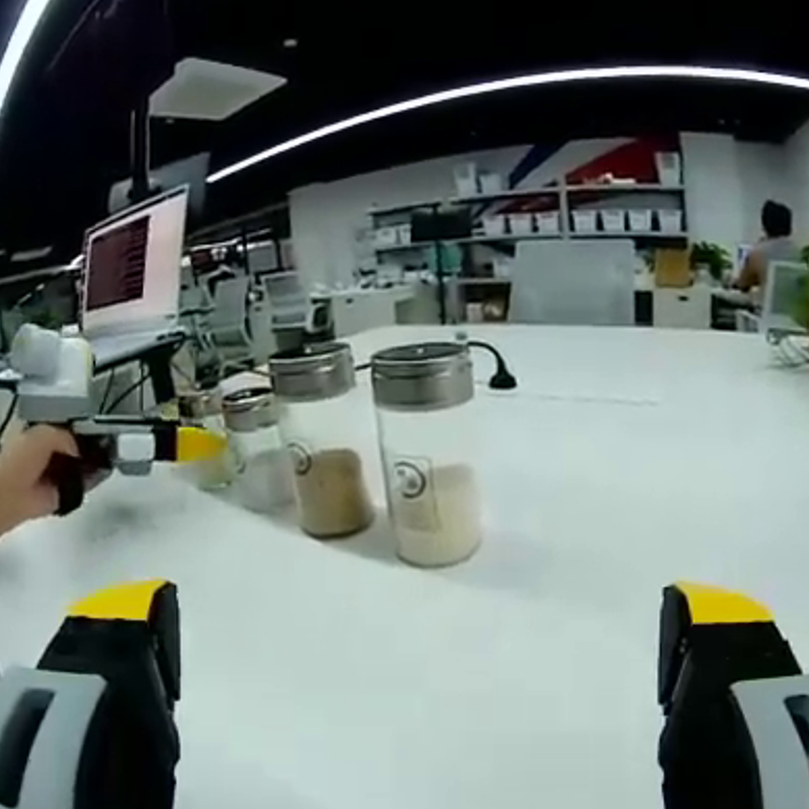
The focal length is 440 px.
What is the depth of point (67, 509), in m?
0.257
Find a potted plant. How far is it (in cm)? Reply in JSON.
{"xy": [710, 258], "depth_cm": 247.2}
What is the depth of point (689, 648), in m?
0.067
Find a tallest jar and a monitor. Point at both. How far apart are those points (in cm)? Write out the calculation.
Tallest jar: pixel (310, 378), depth: about 24.9 cm
Monitor: pixel (133, 249), depth: about 63.4 cm
Gap across the image: about 51.8 cm
Depth gap = 63.4 - 24.9 = 38.5 cm
Total distance = sqrt(gap across the image^2 + depth gap^2) = sqrt(51.8^2 + 38.5^2) = 64.5 cm
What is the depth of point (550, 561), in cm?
23.7
